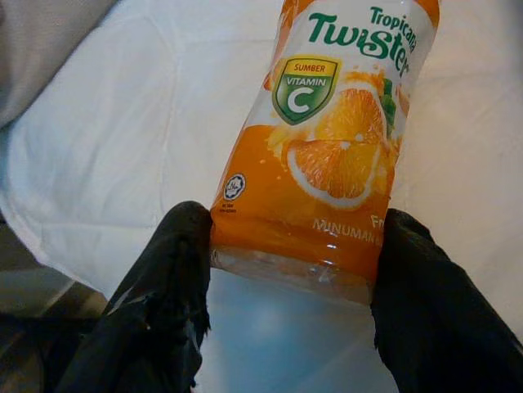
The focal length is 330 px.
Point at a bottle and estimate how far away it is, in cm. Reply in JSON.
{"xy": [298, 210], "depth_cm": 7.9}
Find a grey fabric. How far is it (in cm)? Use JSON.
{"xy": [41, 30], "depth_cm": 17.6}
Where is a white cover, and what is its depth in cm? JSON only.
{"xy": [127, 137], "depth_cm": 16.0}
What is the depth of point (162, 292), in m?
0.06
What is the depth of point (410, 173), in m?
0.12
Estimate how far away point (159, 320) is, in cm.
6.1
